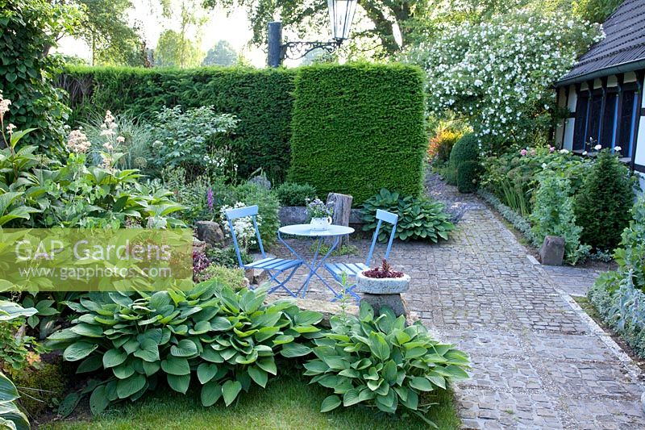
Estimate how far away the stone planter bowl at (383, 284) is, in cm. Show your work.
Opposite edges: (356, 282), (409, 285)
Physical size ≈ 38.8 cm
Apparent size = √((409 - 356)² + (285 - 282)²) = 53 px
Focal length ≈ 570 px
Depth = focal length × physical size / apparent size = 570 × 38.8 / 53 = 417.3 cm
